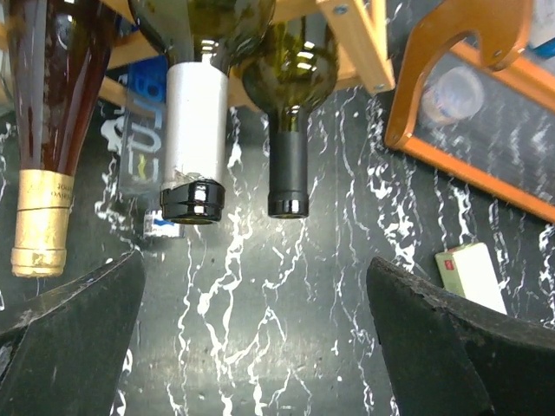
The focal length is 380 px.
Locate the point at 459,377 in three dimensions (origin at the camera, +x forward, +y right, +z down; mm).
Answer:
(81, 39, 36)

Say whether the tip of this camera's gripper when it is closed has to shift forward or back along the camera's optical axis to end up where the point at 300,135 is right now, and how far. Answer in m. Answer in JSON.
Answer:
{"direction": "forward", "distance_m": 0.113}

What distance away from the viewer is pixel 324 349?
16.60 inches

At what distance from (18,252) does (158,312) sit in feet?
0.58

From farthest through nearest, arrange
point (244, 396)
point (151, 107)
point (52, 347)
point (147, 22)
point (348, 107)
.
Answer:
point (348, 107) > point (244, 396) > point (151, 107) > point (147, 22) > point (52, 347)

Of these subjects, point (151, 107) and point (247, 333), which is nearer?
point (151, 107)

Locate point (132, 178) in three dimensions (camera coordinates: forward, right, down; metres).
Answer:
(0.320, -0.127, -0.026)

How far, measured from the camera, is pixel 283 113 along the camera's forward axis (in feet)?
0.86

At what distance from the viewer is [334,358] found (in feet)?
1.40

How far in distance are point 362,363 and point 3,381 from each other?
42.7cm

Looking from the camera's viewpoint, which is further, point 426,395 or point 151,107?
point 151,107

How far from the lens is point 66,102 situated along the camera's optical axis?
8.52 inches

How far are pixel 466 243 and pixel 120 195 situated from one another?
42.7cm

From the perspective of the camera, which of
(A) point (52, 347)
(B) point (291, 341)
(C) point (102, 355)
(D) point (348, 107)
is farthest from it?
(D) point (348, 107)

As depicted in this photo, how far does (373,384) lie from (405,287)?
38.3 centimetres

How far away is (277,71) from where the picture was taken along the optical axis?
255 millimetres

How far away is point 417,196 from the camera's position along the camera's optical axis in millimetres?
495

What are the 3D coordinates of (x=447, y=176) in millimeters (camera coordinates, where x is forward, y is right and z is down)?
(518, 230, -43)

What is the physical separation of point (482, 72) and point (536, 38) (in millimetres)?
213

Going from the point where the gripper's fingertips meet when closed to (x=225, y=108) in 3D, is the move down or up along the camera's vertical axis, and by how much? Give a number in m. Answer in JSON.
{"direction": "up", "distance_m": 0.065}

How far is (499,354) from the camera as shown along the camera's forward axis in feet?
0.22

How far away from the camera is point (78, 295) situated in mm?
92

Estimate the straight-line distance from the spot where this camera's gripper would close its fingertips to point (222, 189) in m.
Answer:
0.04

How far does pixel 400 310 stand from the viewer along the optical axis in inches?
4.44

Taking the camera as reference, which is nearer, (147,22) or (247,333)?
(147,22)

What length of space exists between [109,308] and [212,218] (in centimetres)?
6.3

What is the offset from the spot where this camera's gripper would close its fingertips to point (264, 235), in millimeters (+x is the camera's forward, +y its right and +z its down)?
(265, -4, 11)
